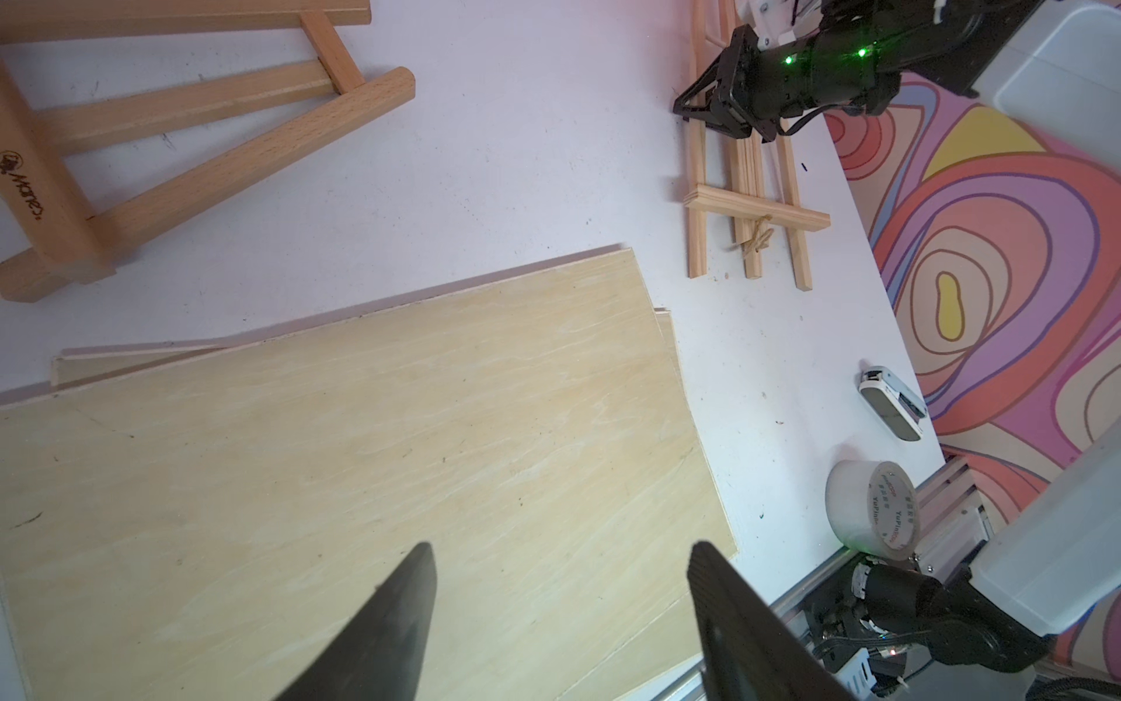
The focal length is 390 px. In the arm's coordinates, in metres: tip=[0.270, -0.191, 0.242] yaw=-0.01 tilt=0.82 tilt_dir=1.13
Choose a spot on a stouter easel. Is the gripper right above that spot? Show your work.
Stouter easel: pixel (99, 242)
Where the gripper would land: (441, 493)
Gap right in the picture: about -0.199 m
Gap up in the picture: about 0.136 m
Picture right, in the arm's axes = (cos(yaw), sin(yaw)) = (cos(-0.01), sin(-0.01)) = (1.000, -0.010)
Picture up, in the arm's axes = (-sin(yaw), cos(yaw)) = (0.010, 1.000)
Move = gap right * picture right + gap up * picture up = -0.199 * (1.000, -0.010) + 0.136 * (0.010, 1.000) = (-0.198, 0.138) m
New position = tip + move = (0.270, -0.191) + (-0.198, 0.138) = (0.072, -0.053) m
Length of the move = sqrt((-0.198)^2 + 0.138^2) = 0.241 m
Lined up (within 0.02 m)? 0.241 >= 0.02, so no
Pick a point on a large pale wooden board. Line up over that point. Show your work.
Large pale wooden board: pixel (219, 490)
Where the gripper would land: (441, 493)
Gap right in the picture: about -0.130 m
Gap up in the picture: about 0.007 m
Picture right, in the arm's axes = (cos(yaw), sin(yaw)) = (cos(-0.01), sin(-0.01)) = (1.000, -0.010)
Picture up, in the arm's axes = (-sin(yaw), cos(yaw)) = (0.010, 1.000)
Move = gap right * picture right + gap up * picture up = -0.130 * (1.000, -0.010) + 0.007 * (0.010, 1.000) = (-0.130, 0.008) m
New position = tip + move = (0.270, -0.191) + (-0.130, 0.008) = (0.140, -0.183) m
Length of the move = sqrt((-0.130)^2 + 0.008^2) = 0.130 m
Already lined up (within 0.02 m)? 0.130 >= 0.02, so no
